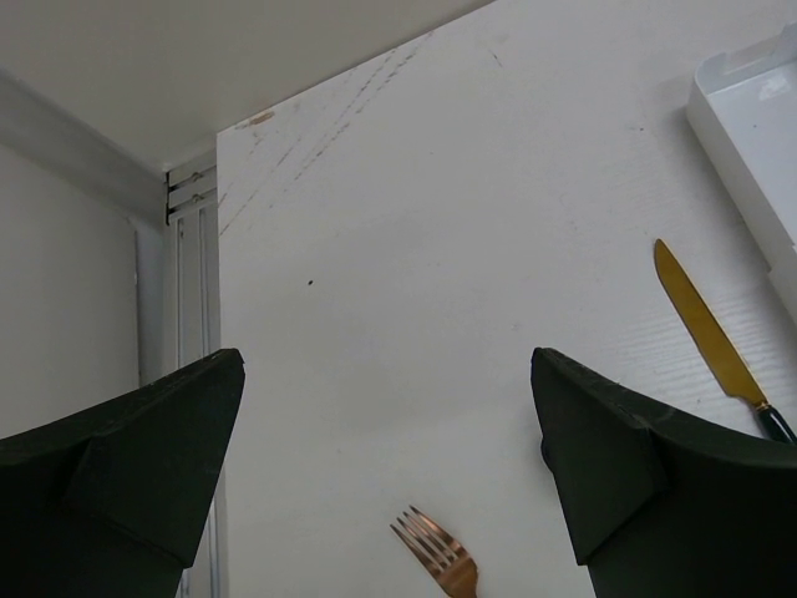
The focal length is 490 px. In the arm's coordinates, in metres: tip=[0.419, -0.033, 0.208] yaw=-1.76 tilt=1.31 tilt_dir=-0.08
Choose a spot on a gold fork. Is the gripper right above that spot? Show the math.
Gold fork: at (438, 551)
Going straight down, the gripper lands at: (502, 438)
Offset right in the picture ~ -0.046 m
Offset up in the picture ~ -0.067 m
Picture right, in the arm's axes = (cos(yaw), sin(yaw)) = (cos(-1.76), sin(-1.76)) = (-0.188, -0.982)
Picture up, in the arm's axes = (-sin(yaw), cos(yaw)) = (0.982, -0.188)
Move = offset right * picture right + offset up * picture up = -0.046 * (-0.188, -0.982) + (-0.067) * (0.982, -0.188) = (-0.057, 0.058) m
New position = tip + move = (0.419, -0.033) + (-0.057, 0.058) = (0.362, 0.025) m
Length of the move = sqrt((-0.057)**2 + 0.058**2) = 0.081 m
Lined up (within 0.02 m)? 0.081 >= 0.02, so no
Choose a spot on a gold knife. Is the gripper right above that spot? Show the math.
Gold knife: at (726, 364)
Going straight down, the gripper lands at: (502, 438)
Offset right in the picture ~ 0.134 m
Offset up in the picture ~ 0.034 m
Picture right, in the arm's axes = (cos(yaw), sin(yaw)) = (cos(-1.76), sin(-1.76)) = (-0.188, -0.982)
Picture up, in the arm's axes = (-sin(yaw), cos(yaw)) = (0.982, -0.188)
Move = offset right * picture right + offset up * picture up = 0.134 * (-0.188, -0.982) + 0.034 * (0.982, -0.188) = (0.008, -0.138) m
New position = tip + move = (0.419, -0.033) + (0.008, -0.138) = (0.427, -0.171) m
Length of the move = sqrt(0.008**2 + (-0.138)**2) = 0.138 m
Lined up (within 0.02 m)? 0.138 >= 0.02, so no
